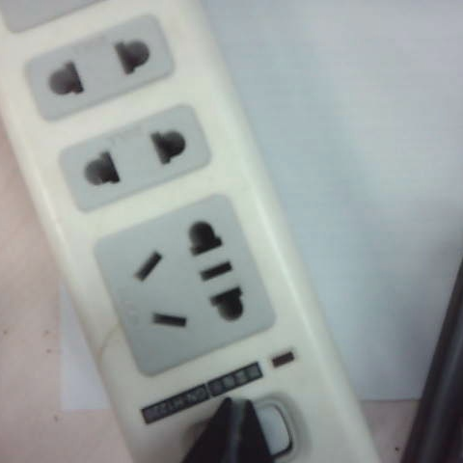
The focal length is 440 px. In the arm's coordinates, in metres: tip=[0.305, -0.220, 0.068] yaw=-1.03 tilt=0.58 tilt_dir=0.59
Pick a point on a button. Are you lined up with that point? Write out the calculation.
Button: pixel (275, 428)
Going straight down, the gripper lands at: (241, 397)
Gap right in the picture ≈ 0.008 m
Gap up in the picture ≈ -0.007 m
Picture right, in the arm's axes = (cos(yaw), sin(yaw)) = (cos(-1.03), sin(-1.03)) = (0.515, -0.857)
Picture up, in the arm's axes = (-sin(yaw), cos(yaw)) = (0.857, 0.515)
Move = gap right × picture right + gap up × picture up = 0.008 × (0.515, -0.857) + (-0.007) × (0.857, 0.515) = (-0.002, -0.010) m
Goal = tip + move = (0.305, -0.220) + (-0.002, -0.010) = (0.303, -0.230) m
Length of the move = √((-0.002)² + (-0.010)²) = 0.010 m
Lined up (within 0.02 m)? 0.010 < 0.02, so yes
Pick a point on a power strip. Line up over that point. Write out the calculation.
Power strip: pixel (124, 121)
Going straight down, the gripper lands at: (241, 397)
Gap right in the picture ≈ -0.029 m
Gap up in the picture ≈ 0.064 m
Picture right, in the arm's axes = (cos(yaw), sin(yaw)) = (cos(-1.03), sin(-1.03)) = (0.515, -0.857)
Picture up, in the arm's axes = (-sin(yaw), cos(yaw)) = (0.857, 0.515)
Move = gap right × picture right + gap up × picture up = -0.029 × (0.515, -0.857) + 0.064 × (0.857, 0.515) = (0.040, 0.058) m
Goal = tip + move = (0.305, -0.220) + (0.040, 0.058) = (0.345, -0.162) m
Length of the move = √(0.040² + 0.058²) = 0.070 m
Lined up before the move (within 0.02 m)? 0.070 ≥ 0.02, so no
